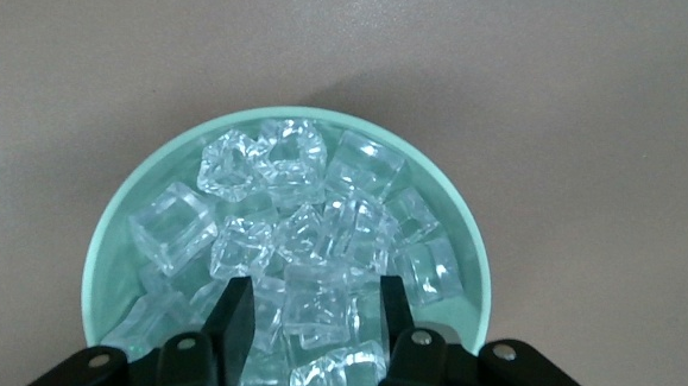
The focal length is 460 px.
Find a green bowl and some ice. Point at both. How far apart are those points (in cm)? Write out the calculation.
Green bowl: at (112, 288), depth ≈ 15.6 cm
Ice: at (175, 226), depth ≈ 16.5 cm
Difference across the image ≈ 2.7 cm
Depth difference = 16.5 - 15.6 = 0.9 cm
Distance = √(difference across the image² + depth difference²) = √(2.7² + 0.9²) = 2.8 cm
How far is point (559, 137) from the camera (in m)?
0.202
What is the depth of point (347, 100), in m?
0.195
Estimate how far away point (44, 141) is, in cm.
19.1
